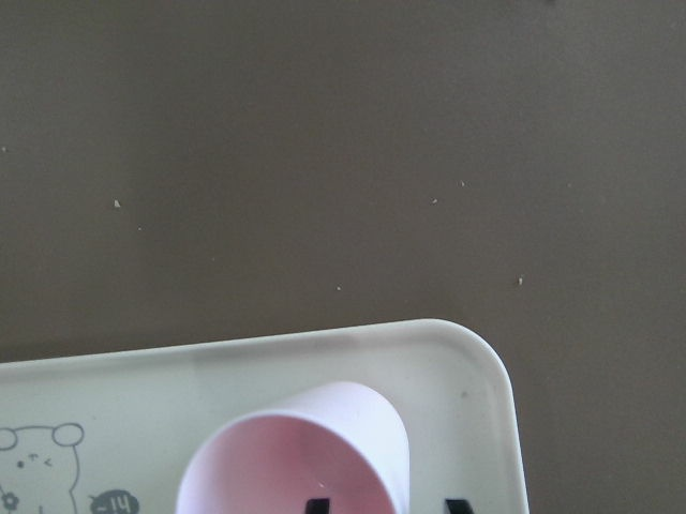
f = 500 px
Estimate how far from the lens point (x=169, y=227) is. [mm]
260 mm
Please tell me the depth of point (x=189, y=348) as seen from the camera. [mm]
251 mm
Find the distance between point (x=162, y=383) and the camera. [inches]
10.0 in
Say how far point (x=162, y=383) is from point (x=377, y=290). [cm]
12.1 cm
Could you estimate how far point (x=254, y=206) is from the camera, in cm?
25.2 cm
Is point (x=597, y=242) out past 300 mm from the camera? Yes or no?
no
